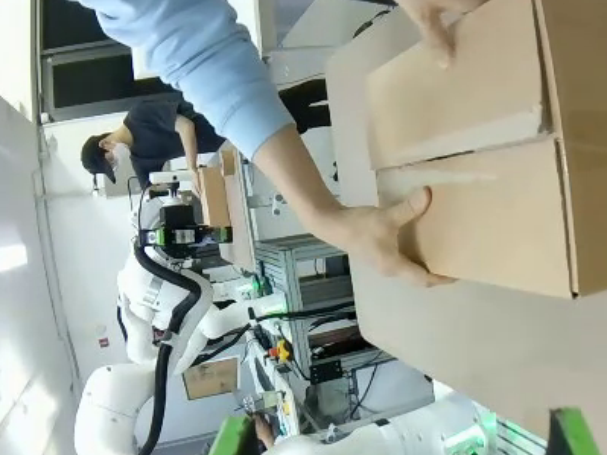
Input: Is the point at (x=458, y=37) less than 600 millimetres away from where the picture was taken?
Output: yes
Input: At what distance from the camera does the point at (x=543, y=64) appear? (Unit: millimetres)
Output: It's 352 millimetres away.
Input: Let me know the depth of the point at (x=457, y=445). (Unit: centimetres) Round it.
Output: It's about 63 centimetres away.
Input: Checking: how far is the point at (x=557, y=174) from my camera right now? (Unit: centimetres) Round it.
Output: Roughly 36 centimetres from the viewpoint.
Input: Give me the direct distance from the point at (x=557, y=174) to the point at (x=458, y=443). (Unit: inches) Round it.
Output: approx 16 inches
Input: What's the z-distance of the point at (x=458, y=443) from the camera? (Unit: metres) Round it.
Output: 0.63 metres or so.
